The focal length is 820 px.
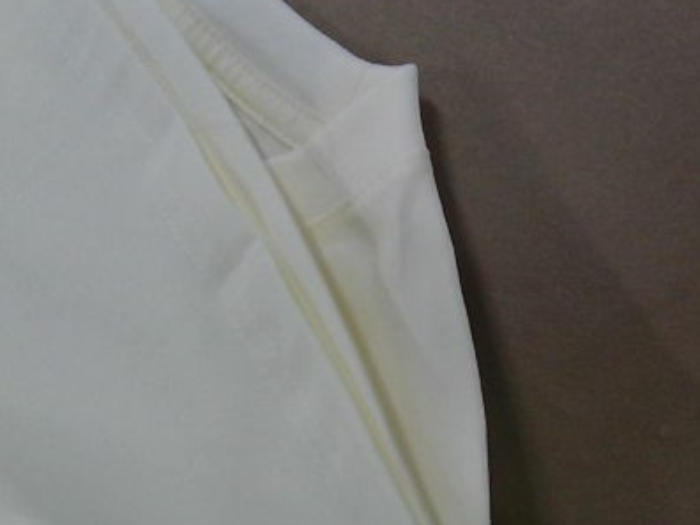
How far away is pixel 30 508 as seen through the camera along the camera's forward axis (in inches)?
9.34

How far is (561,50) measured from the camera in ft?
0.618

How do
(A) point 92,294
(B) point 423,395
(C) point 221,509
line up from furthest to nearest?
(A) point 92,294 > (C) point 221,509 > (B) point 423,395

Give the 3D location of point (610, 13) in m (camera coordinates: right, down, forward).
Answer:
(0.059, -0.057, 0.184)

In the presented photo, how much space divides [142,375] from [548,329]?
0.365ft

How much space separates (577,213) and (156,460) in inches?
5.06

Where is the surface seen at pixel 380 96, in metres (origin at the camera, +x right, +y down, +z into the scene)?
(0.008, -0.041, 0.205)

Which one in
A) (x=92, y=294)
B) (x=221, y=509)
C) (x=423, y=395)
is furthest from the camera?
(x=92, y=294)

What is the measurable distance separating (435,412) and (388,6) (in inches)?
4.01

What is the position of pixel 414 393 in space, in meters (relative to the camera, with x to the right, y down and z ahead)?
(0.015, 0.030, 0.188)

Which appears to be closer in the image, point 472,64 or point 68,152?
point 472,64

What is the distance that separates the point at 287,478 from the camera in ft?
0.679

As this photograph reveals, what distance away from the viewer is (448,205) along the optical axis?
0.645 feet

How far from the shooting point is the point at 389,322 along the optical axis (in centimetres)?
19.7

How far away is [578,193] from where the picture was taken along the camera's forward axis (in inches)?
7.24

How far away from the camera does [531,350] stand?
7.29 inches

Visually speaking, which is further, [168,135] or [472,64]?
[168,135]

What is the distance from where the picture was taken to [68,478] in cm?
23.2

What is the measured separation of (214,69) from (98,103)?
0.125ft

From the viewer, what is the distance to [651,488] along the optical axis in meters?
0.172

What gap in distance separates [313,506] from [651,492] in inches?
3.17

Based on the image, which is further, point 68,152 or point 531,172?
point 68,152
